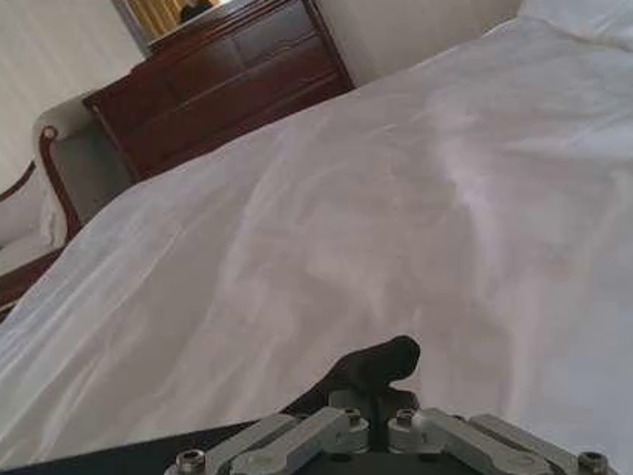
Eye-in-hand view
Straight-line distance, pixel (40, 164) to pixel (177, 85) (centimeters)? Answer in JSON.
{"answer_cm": 69.6}

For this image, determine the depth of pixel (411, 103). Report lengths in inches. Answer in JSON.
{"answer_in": 36.6}

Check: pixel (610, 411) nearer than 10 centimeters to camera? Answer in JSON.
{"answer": false}

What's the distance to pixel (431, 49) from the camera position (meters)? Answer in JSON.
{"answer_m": 3.120}

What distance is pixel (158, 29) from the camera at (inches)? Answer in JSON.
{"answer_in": 122.7}

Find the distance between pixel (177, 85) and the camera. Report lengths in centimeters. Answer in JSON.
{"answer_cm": 279.6}

